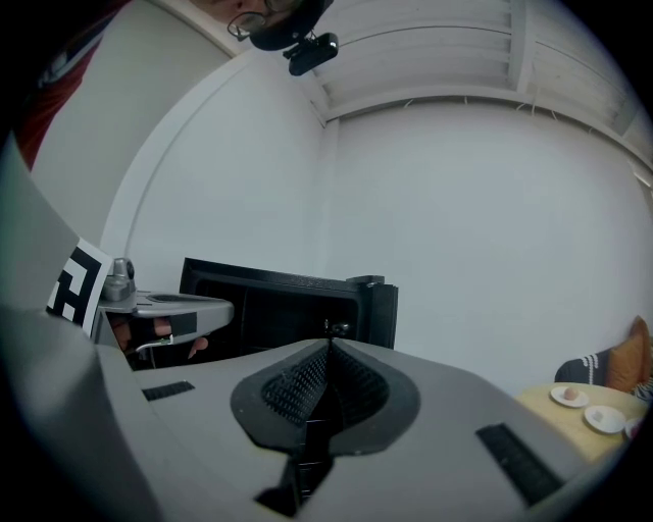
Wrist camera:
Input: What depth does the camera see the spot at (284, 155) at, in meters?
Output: About 1.054 m from the camera.
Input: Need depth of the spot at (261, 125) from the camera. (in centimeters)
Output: 82.5 cm from the camera.
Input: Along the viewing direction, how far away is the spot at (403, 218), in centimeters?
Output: Somewhere near 96.2 cm.
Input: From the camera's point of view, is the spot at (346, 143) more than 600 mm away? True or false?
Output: true
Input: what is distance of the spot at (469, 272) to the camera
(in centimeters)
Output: It's about 70.2 cm away.
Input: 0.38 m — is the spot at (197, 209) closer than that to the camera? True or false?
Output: false
